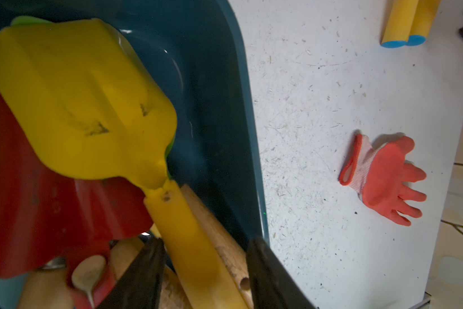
How far to the left or right of where the gripper is pointing is the yellow shovel near column 94, row 113? Report lengths in m. Answer: 0.052 metres to the left, approximately.
How far to the left or right of where the gripper is pointing is the red shovel near column 56, row 215? Report lengths in m. Answer: 0.068 metres to the left, approximately.
In the approach direction, what's the distance between the fingertips and the yellow shovel near column 94, row 113? Report lengths in m. Answer: 0.019 metres from the fingertips.
Please report the up or down distance, in the wrist camera image, between the gripper's pointing line and the yellow shovel near column 94, row 113. Report lengths in m. Answer: A correction of 0.060 metres up.
In the wrist camera, up or down from the end effector centerline, how far is the red shovel near column 56, row 215? Report lengths in m. Answer: Approximately 0.021 metres up.
